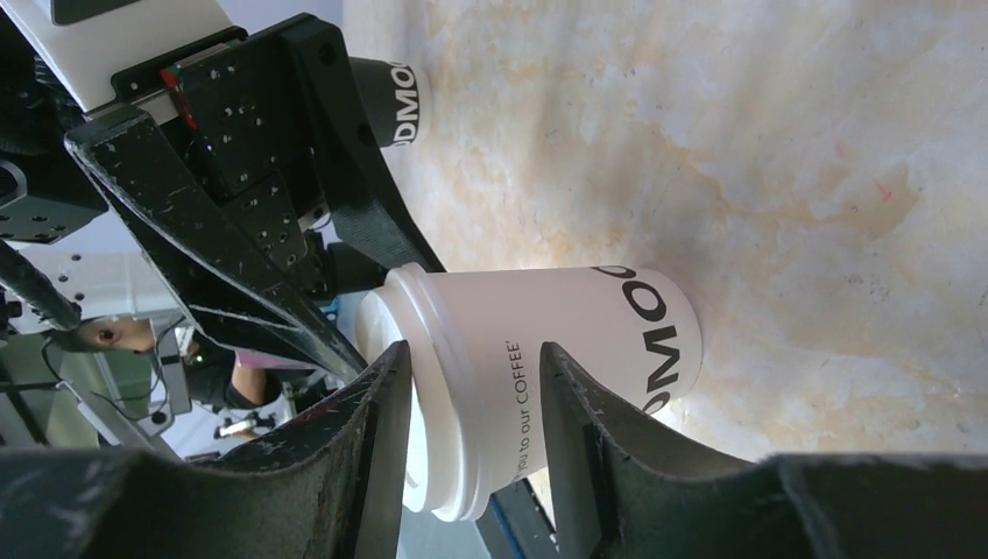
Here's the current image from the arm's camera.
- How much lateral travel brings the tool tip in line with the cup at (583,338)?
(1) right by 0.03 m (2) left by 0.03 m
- 1
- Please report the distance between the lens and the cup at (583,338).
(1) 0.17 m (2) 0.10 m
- 1
